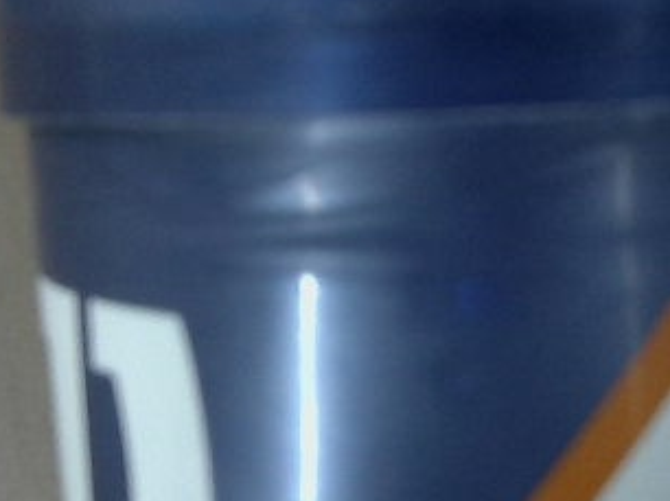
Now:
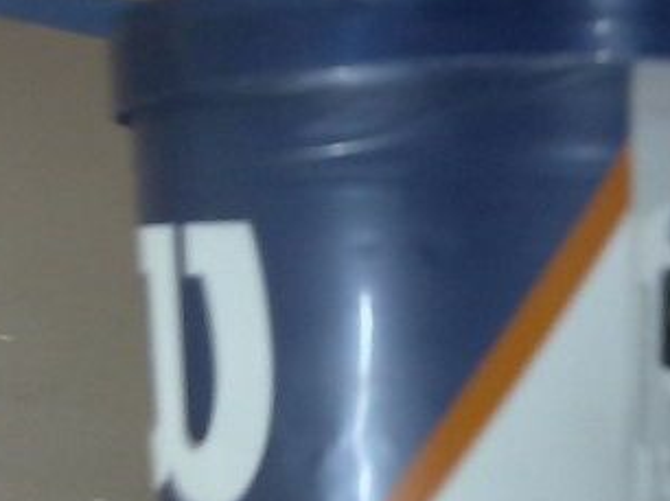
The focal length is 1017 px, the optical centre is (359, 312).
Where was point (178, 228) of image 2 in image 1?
moved
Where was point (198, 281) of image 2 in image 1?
moved
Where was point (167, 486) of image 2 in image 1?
moved
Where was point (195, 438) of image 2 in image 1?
moved
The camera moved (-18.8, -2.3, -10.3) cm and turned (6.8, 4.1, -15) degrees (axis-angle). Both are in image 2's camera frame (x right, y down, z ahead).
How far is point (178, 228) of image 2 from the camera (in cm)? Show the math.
In image 1: it moved, so can't triangulate
Depth by eye ≈ 12.0 cm
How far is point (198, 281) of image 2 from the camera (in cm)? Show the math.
In image 1: it moved, so can't triangulate
Depth by eye ≈ 11.8 cm
